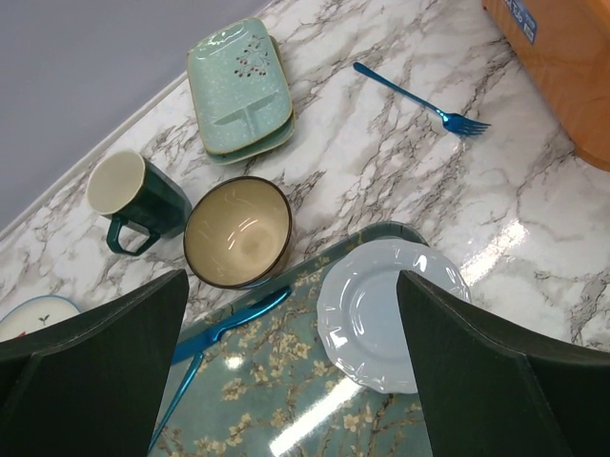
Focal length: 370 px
1. To center the gripper on the blue knife near column 197, row 343, go left or right? Answer in a sentence.
In this image, the blue knife near column 197, row 343 sits on the gripper's left.
2. Forward distance along the tool axis, fingertips to the blue knife near column 197, row 343 in cm? Answer in a sentence.
For the fingertips to be even with the blue knife near column 197, row 343, the arm must advance 9.8 cm.
3. Is 20 cm more than the distance from the fingertips to the dark green mug? Return a boolean.
False
